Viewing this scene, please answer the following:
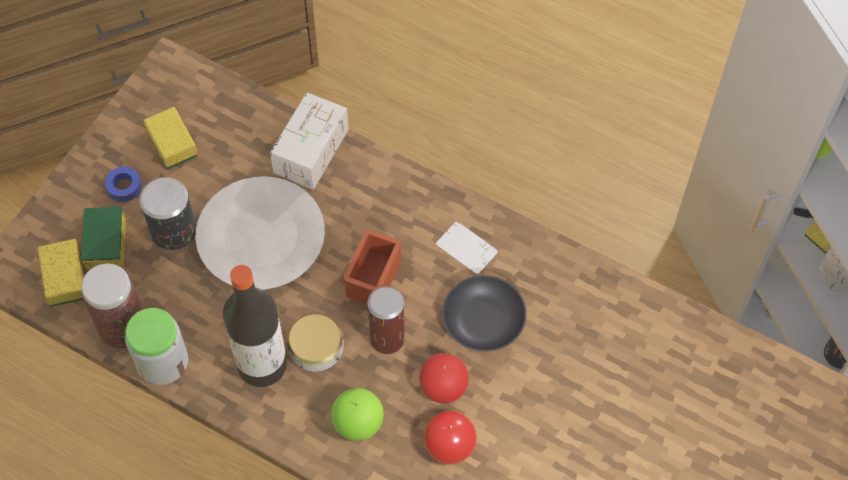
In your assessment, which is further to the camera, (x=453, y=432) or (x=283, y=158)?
(x=283, y=158)

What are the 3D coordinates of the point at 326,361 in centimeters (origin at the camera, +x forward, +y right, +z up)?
(219.1, -14.6, -18.2)

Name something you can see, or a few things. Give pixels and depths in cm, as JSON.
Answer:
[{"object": "bin", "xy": [372, 265], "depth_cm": 229.9}, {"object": "can", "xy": [168, 213], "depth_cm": 222.0}]

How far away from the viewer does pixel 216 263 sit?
2.289 metres

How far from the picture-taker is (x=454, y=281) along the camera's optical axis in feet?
7.514

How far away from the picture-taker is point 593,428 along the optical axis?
217.5 centimetres

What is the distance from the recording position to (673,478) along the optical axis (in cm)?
213.9

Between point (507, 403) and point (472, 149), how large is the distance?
134.3 centimetres

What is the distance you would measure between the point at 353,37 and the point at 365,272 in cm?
142.8

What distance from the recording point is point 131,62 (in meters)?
3.245

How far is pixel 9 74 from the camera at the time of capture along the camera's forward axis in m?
3.114

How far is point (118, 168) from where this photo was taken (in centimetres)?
236.3

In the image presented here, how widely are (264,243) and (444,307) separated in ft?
1.020

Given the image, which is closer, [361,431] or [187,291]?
[361,431]

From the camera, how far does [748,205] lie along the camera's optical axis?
9.548 feet

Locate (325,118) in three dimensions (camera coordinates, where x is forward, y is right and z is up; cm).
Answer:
(235.5, -15.9, 19.6)

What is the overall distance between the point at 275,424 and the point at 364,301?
0.238 m

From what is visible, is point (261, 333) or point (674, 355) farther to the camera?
point (674, 355)
